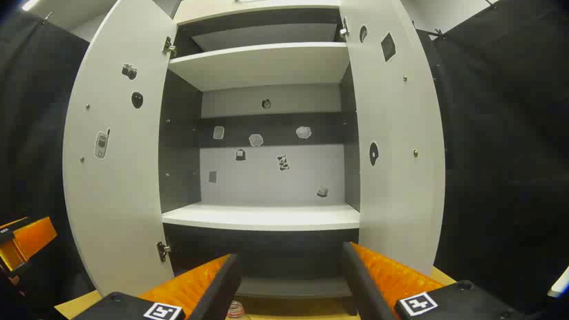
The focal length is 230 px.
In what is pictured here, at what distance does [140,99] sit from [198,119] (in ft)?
1.215

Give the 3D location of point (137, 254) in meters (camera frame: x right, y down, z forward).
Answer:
(-0.322, 0.237, 0.365)

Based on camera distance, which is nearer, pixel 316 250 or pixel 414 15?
pixel 316 250

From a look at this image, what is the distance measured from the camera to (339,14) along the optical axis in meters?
0.495

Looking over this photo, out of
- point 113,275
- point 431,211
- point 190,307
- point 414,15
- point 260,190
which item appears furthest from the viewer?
point 414,15

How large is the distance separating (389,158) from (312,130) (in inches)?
19.13

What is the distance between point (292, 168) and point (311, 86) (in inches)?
13.79

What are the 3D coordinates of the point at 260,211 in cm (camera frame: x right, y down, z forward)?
(-6.7, 16.7, 61.9)

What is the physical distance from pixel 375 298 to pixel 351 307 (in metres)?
0.574

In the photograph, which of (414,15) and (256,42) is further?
(414,15)

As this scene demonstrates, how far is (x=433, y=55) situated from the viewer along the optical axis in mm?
920

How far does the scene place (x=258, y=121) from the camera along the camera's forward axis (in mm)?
788

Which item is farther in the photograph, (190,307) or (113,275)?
(113,275)

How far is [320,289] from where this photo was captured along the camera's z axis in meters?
0.478

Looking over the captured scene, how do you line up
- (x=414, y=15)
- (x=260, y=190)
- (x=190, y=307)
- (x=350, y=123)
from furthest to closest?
(x=414, y=15)
(x=260, y=190)
(x=350, y=123)
(x=190, y=307)

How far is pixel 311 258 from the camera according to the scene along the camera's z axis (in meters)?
0.662

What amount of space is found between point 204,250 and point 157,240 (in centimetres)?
27.7

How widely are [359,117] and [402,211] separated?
0.254 metres

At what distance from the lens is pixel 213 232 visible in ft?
2.471

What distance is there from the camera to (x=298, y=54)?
1.696ft

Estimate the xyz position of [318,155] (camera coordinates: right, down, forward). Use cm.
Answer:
(11.9, -1.9, 76.8)

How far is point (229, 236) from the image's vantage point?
748mm

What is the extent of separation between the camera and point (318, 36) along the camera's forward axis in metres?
0.641
